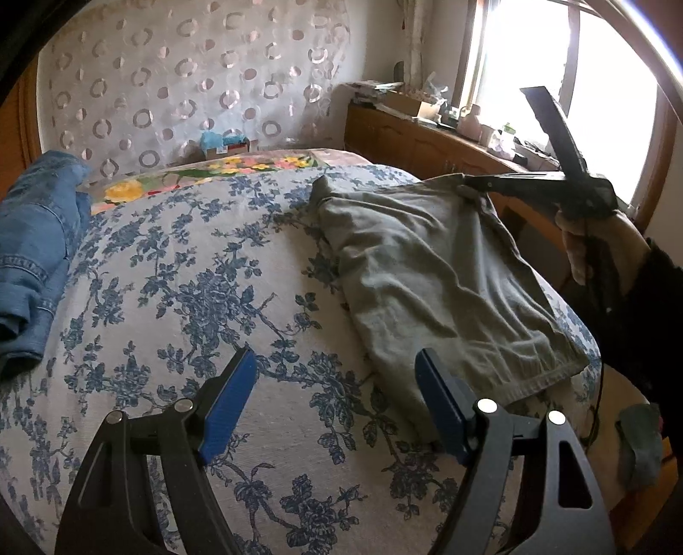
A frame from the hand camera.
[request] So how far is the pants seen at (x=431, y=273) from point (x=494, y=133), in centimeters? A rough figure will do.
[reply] approximately 153 cm
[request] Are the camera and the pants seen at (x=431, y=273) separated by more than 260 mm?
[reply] no
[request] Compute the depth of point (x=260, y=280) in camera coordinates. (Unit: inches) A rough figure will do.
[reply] approximately 8 in
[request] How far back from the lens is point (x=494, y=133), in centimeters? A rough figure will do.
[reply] approximately 112 cm
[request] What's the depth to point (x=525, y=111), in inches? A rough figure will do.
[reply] approximately 41 in
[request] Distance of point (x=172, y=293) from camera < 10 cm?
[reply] no
